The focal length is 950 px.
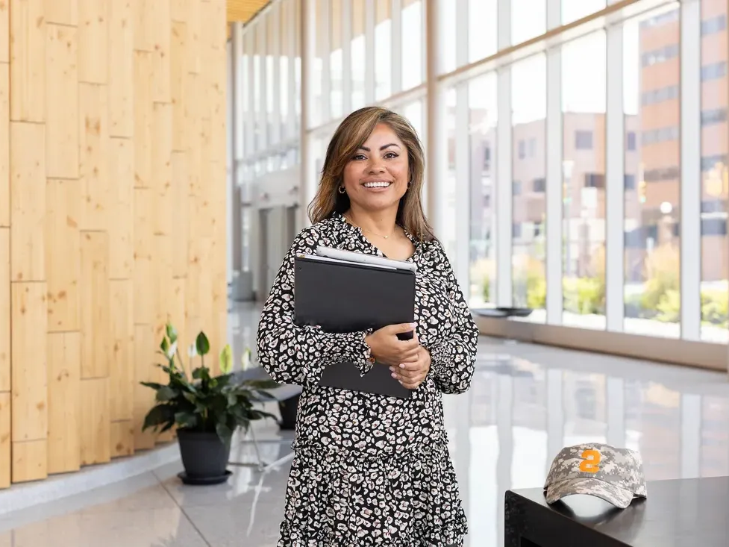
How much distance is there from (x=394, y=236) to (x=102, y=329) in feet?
12.9

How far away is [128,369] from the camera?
6.30 m

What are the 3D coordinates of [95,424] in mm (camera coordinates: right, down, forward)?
(-1713, 963, 6053)

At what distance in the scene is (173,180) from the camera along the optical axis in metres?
6.86

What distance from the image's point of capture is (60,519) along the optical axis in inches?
205

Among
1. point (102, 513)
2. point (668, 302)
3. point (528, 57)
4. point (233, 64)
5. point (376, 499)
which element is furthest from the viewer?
point (233, 64)

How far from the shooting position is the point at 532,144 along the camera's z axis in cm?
1663

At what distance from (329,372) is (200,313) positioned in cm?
485

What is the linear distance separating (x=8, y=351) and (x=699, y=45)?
1042 centimetres

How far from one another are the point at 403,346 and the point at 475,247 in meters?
16.4

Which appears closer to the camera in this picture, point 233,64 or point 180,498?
point 180,498

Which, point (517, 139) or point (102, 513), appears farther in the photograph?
point (517, 139)

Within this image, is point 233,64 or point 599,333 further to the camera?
point 233,64

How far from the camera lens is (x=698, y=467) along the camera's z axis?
640 cm

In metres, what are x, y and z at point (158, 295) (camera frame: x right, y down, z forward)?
(-1.44, 0.15, 6.64)

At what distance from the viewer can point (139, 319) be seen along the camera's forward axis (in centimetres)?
649

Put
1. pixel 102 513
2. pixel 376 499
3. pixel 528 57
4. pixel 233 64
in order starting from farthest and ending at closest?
pixel 233 64
pixel 528 57
pixel 102 513
pixel 376 499

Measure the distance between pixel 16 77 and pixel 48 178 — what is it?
0.63 m

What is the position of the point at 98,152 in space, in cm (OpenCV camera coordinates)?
(-168, -76, 601)

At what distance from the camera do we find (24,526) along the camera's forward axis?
506 centimetres

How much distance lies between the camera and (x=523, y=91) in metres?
16.8

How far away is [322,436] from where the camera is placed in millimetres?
2408

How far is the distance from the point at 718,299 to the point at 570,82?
15.6ft
